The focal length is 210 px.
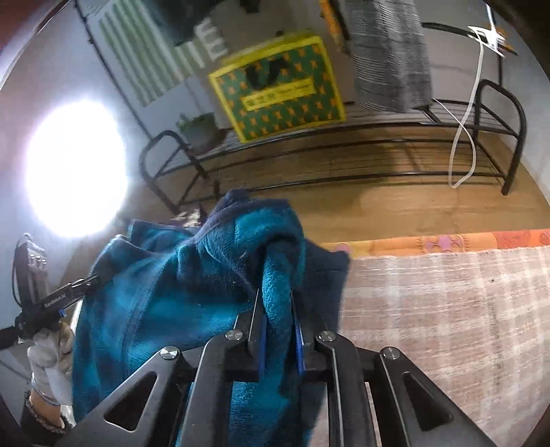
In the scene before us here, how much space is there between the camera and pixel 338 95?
18.09 inches

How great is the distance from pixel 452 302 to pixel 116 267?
33.8cm

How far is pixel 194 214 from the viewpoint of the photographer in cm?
62.3

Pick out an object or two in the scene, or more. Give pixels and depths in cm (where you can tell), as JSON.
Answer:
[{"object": "bright lamp", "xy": [76, 169]}, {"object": "black metal rack", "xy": [344, 165]}, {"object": "jacket", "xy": [179, 282]}, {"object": "yellow-green box", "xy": [278, 86], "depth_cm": 47.2}, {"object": "rug", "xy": [447, 303], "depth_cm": 13.7}]

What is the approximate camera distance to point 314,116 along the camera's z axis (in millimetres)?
526

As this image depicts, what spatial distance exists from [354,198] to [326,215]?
115 mm

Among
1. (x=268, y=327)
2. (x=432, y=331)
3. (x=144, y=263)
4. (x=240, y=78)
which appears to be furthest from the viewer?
(x=240, y=78)

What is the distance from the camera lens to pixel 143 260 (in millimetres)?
196

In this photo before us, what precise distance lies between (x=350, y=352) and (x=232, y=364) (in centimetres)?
4.2

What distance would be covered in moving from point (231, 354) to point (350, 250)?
0.566 feet

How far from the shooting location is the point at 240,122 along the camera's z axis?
1.890 feet

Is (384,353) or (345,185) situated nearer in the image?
(384,353)

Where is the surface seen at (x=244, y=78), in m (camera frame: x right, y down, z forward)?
(-0.085, -0.447, 0.463)

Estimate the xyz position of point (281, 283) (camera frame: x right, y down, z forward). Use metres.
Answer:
(0.003, 0.022, 0.104)

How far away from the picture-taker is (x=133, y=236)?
8.23 inches

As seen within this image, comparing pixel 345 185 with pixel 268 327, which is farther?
pixel 345 185

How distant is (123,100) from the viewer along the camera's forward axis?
56.8 cm

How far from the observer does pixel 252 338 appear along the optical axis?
0.077 metres
